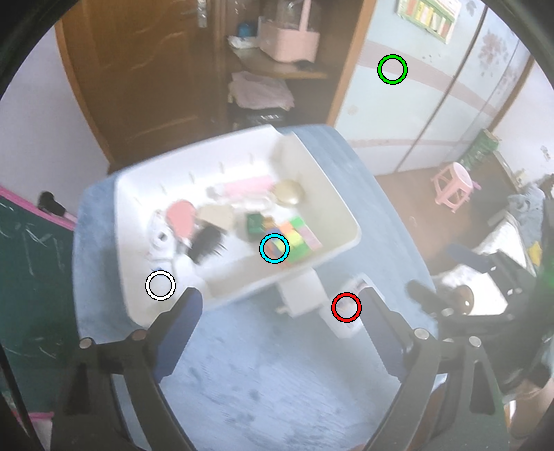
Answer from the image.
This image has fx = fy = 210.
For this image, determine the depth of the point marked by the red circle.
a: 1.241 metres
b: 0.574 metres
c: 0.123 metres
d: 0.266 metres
d
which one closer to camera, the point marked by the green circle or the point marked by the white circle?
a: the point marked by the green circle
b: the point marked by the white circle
b
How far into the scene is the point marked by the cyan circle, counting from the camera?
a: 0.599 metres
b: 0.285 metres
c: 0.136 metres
b
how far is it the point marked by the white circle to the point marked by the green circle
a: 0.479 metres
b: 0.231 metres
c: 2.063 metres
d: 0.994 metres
d
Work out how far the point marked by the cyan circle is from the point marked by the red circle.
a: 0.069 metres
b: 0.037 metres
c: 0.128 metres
c
